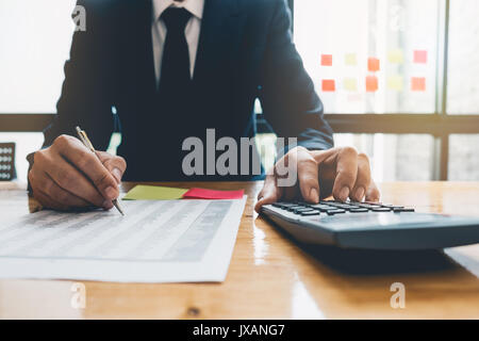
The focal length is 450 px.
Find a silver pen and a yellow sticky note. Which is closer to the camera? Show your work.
Silver pen: pixel (92, 148), depth ≈ 45.6 cm
Yellow sticky note: pixel (154, 193), depth ≈ 53.8 cm
Depths: 45.6 < 53.8
Closer: silver pen
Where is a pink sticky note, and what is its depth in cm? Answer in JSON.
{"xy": [213, 194], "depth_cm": 53.4}
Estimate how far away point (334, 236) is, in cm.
26.7
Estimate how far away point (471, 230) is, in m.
0.27
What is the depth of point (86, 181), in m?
0.43
